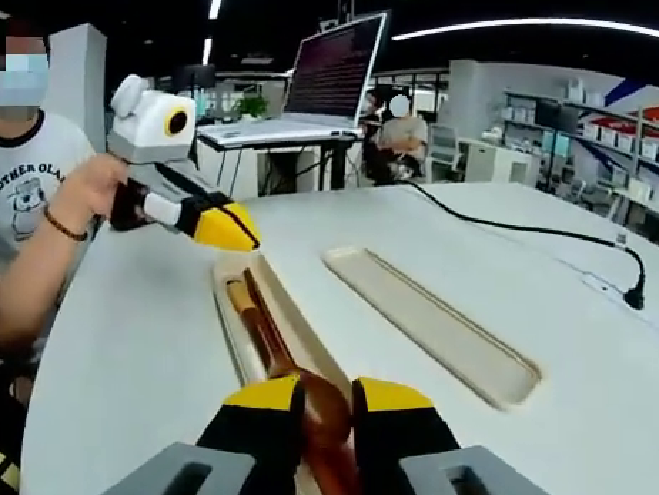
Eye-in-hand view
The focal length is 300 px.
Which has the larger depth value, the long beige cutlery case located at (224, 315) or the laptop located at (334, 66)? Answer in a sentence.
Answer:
Given the long beige cutlery case located at (224, 315) and the laptop located at (334, 66), the farther one from the lens is the laptop.
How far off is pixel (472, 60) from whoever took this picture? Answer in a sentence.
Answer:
Pixel (472, 60) has a depth from the camera of 4218 mm.
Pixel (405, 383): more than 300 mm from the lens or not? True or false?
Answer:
False
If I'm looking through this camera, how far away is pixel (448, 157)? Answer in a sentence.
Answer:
Along the camera's viewing axis, pixel (448, 157) is 3250 mm out.
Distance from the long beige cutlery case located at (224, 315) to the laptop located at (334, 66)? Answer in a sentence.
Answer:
The distance separating the laptop located at (334, 66) and the long beige cutlery case located at (224, 315) is roughly 562 mm.
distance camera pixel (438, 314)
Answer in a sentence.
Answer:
In camera coordinates, pixel (438, 314) has a depth of 243 mm.
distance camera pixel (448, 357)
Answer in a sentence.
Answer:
From where the picture was taken, pixel (448, 357) is about 196 mm away.
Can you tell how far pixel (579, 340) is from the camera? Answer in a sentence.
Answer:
Pixel (579, 340) has a depth from the camera of 198 mm.
